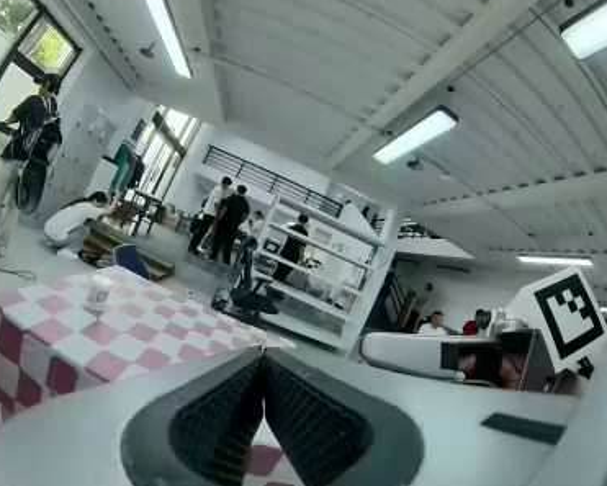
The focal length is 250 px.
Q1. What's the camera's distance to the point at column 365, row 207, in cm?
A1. 611.0cm

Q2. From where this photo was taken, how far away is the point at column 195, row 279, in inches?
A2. 154.4in

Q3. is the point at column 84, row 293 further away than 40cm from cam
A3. yep

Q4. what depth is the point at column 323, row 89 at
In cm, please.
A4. 248.2cm

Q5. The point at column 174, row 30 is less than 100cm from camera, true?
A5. nope

